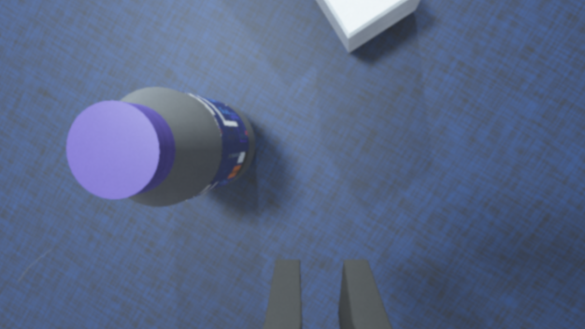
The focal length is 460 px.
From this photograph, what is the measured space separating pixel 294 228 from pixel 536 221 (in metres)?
0.119

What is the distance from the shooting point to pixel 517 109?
0.224 m

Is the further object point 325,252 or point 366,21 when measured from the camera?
point 325,252

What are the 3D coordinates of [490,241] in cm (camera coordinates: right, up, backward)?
(9.8, -3.8, -23.0)

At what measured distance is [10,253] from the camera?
26.4 centimetres

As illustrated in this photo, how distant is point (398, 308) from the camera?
0.238 meters

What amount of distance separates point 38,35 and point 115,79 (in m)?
0.050

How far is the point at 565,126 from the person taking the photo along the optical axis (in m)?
0.222

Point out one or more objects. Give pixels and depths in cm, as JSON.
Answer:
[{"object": "bottle", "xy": [159, 147], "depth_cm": 14.0}]

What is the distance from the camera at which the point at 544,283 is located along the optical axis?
228mm

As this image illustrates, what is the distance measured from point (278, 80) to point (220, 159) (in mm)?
75

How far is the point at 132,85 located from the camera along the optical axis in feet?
0.815

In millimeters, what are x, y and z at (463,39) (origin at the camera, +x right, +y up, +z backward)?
(83, 61, -225)

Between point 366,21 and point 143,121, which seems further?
point 366,21

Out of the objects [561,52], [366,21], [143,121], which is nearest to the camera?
[143,121]

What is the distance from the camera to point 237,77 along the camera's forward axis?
9.48 inches

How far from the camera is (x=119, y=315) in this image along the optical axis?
258 millimetres

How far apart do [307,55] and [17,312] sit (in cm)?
21.9
